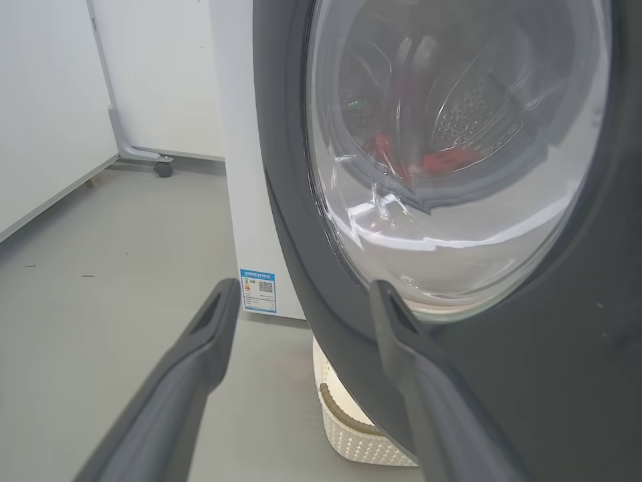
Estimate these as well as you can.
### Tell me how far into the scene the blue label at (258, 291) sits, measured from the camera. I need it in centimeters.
Around 59.3cm.

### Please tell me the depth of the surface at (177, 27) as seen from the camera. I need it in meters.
Around 0.868m.

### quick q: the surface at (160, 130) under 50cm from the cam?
No.

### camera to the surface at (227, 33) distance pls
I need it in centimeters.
Around 38.7cm.

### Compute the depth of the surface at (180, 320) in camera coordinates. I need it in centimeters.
Around 55.8cm.

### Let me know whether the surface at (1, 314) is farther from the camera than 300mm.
Yes.

